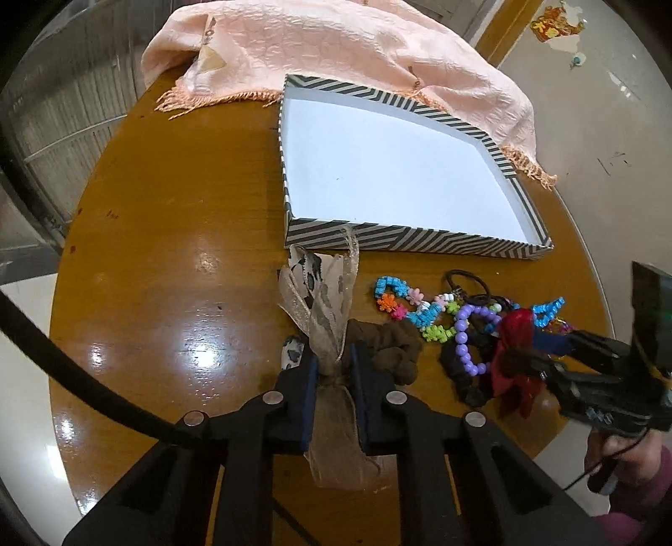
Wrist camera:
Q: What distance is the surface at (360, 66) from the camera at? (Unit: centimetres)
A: around 30.7cm
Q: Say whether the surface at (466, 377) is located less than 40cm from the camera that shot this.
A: yes
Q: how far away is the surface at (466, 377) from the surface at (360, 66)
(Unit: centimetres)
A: around 44.6cm
